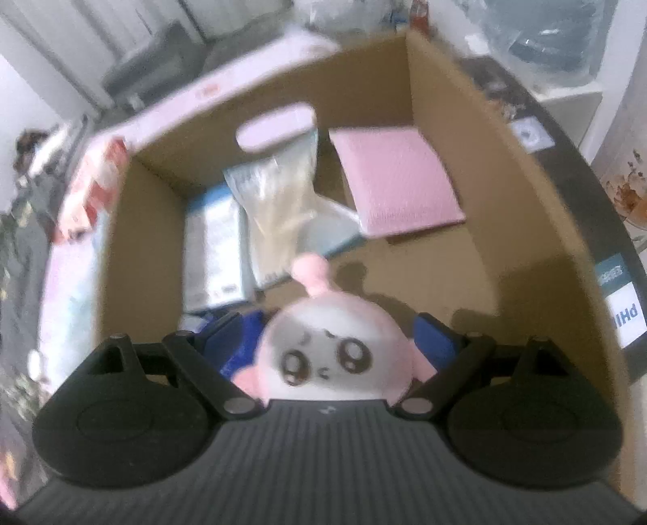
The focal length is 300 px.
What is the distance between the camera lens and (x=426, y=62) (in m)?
0.188

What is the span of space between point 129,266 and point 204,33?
2.238 m

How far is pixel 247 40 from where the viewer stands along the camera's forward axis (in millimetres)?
1602

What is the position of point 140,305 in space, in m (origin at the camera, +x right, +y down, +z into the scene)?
(-0.165, 0.045, 0.223)

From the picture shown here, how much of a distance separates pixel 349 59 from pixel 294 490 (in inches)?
10.24

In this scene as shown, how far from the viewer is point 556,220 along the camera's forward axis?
115 mm

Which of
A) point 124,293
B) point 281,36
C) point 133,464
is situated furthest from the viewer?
point 281,36

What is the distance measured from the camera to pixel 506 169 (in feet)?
0.481

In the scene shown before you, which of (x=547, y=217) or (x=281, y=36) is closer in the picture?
(x=547, y=217)

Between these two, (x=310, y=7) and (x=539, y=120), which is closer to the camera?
(x=539, y=120)

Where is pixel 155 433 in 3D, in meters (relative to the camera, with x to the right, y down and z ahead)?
(-0.036, 0.037, 0.046)

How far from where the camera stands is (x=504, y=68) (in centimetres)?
36.7

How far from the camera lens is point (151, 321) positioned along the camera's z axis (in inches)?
9.00

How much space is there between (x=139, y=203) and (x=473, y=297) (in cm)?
29.9

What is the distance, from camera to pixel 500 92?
0.339 metres

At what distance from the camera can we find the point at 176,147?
0.807 ft

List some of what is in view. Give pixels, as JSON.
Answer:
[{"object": "clear packet", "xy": [279, 194]}, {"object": "pink padded envelope", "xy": [396, 181]}, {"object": "pink plush toy", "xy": [327, 347]}, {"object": "open cardboard box", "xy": [464, 133]}]

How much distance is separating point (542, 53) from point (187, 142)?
0.525 meters
